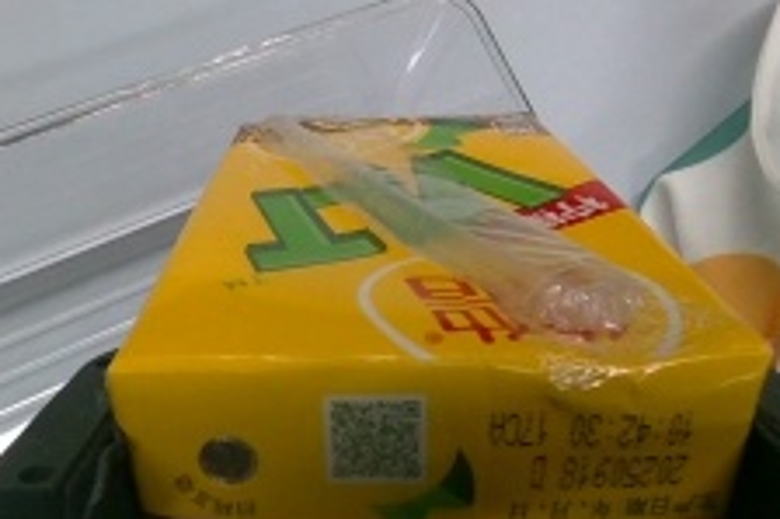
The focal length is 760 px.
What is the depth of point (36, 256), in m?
0.234
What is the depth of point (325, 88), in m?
0.264
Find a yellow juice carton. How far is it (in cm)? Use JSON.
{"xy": [433, 475], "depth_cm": 7.6}
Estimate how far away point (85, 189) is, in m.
0.241
